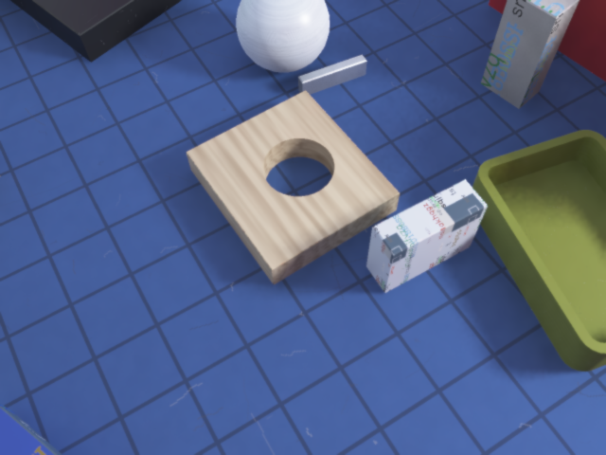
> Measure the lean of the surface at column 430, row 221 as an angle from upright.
90°
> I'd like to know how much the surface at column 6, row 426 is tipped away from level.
0°
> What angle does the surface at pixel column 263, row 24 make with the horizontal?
51°
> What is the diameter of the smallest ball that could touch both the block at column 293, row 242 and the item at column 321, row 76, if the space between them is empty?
1 cm
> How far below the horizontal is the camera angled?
59°
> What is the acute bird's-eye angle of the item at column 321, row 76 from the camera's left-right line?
24°
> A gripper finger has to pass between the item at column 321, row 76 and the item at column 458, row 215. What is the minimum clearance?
14 cm
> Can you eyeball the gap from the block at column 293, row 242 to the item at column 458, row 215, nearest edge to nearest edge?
2 cm
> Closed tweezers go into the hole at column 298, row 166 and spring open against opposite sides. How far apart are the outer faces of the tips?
5 cm
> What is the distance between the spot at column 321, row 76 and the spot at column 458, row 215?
16 cm
